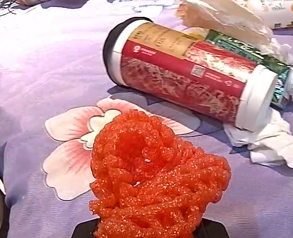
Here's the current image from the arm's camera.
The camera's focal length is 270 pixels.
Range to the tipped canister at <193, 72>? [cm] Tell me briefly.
It's roughly 23.4 cm from the lens.

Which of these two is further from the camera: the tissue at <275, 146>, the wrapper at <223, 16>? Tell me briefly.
The wrapper is further.

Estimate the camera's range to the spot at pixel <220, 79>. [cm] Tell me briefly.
It's about 22.2 cm away.

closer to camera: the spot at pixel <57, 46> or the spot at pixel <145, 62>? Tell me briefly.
The spot at pixel <145, 62> sits closer.

